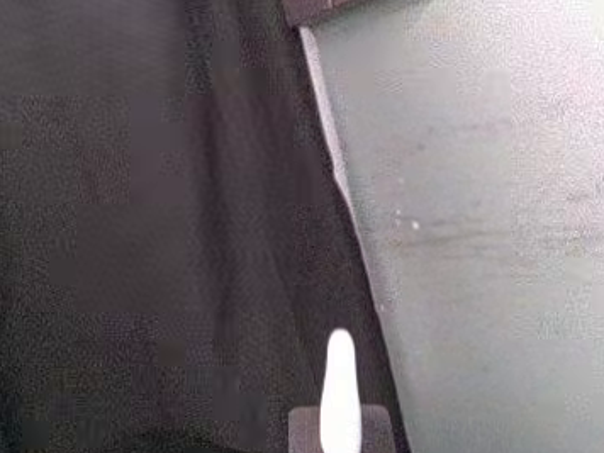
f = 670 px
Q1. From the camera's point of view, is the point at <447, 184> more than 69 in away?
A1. No

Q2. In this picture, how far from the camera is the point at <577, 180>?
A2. ~28.0 in

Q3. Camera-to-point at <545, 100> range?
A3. ~28.0 in

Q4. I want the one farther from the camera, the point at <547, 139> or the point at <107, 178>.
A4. The point at <107, 178>

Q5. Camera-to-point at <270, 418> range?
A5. ~36.8 in

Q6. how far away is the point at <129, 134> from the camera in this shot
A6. ~33.2 in

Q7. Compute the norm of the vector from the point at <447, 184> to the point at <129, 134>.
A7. ~15.9 in

